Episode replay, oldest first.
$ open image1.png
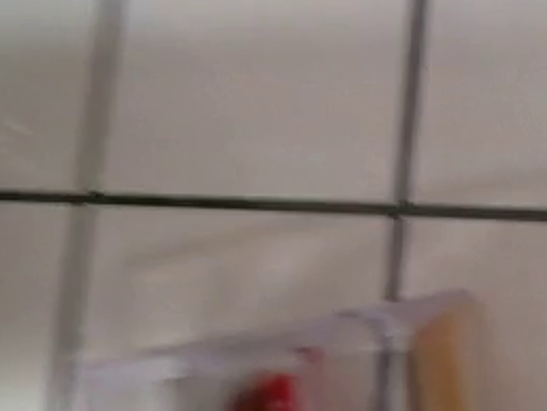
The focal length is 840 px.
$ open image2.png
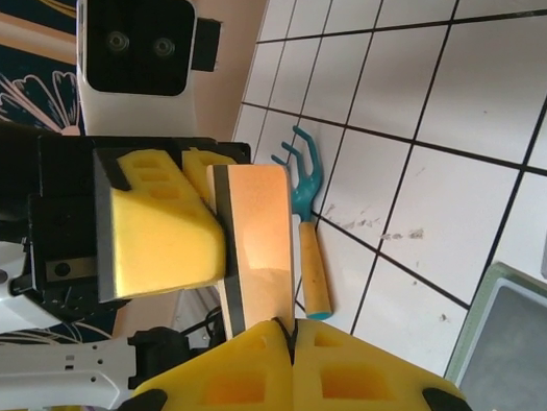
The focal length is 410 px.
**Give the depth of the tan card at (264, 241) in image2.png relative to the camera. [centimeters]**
10.2cm

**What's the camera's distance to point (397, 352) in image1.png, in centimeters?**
22.6cm

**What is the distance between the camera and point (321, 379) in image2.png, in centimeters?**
7.0cm

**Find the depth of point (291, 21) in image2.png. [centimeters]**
57.4cm

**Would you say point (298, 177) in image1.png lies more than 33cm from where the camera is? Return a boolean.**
False

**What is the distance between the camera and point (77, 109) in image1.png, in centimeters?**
28.1cm

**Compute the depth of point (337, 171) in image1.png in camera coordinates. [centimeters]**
24.6cm

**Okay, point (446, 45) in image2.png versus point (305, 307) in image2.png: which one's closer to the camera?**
Point (446, 45) in image2.png

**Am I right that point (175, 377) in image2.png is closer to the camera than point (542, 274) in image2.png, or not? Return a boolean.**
True

